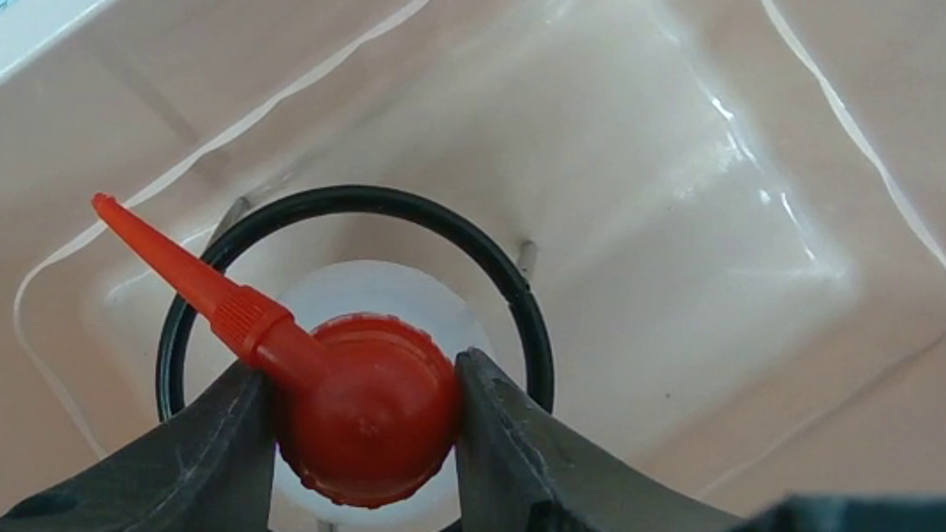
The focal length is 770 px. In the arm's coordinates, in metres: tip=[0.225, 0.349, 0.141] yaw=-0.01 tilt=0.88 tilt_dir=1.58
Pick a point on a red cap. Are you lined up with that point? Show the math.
Red cap: pixel (366, 426)
Where the gripper would land if lowered vertically: (367, 365)
Offset right in the picture ≈ 0.001 m
Offset up in the picture ≈ -0.007 m
Picture right, in the arm's axes = (cos(yaw), sin(yaw)) = (cos(-0.01), sin(-0.01)) = (1.000, -0.010)
Picture up, in the arm's axes = (-sin(yaw), cos(yaw)) = (0.010, 1.000)
Move = offset right × picture right + offset up × picture up = 0.001 × (1.000, -0.010) + (-0.007) × (0.010, 1.000) = (0.001, -0.007) m
Target = tip + move = (0.225, 0.349) + (0.001, -0.007) = (0.226, 0.342) m
Distance to move = √(0.001² + (-0.007)²) = 0.007 m
Lined up (within 0.02 m)? 0.007 < 0.02, so yes
